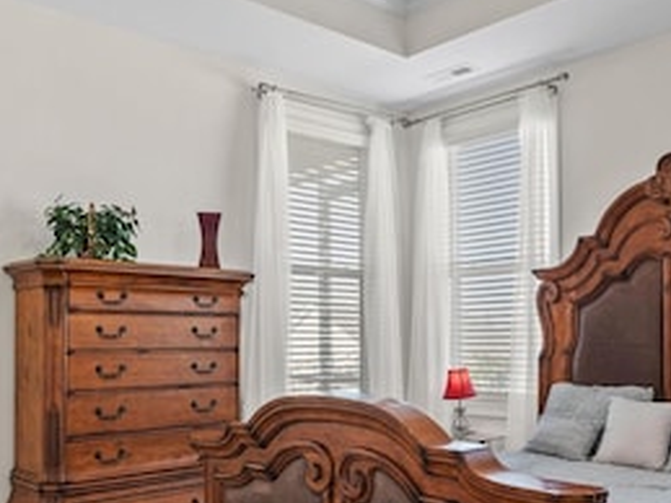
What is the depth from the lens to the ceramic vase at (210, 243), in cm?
412.9
